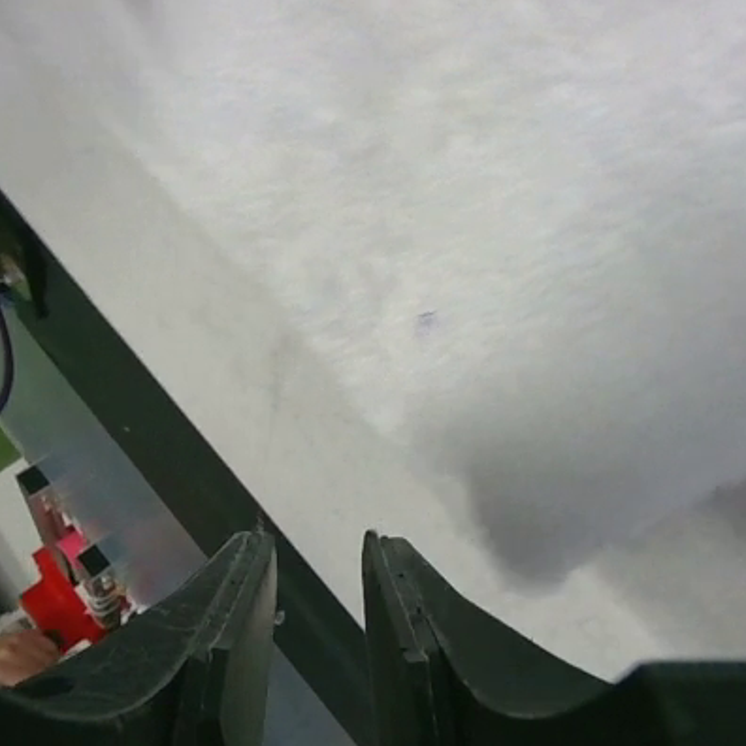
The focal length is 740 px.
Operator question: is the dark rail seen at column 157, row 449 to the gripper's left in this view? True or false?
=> true
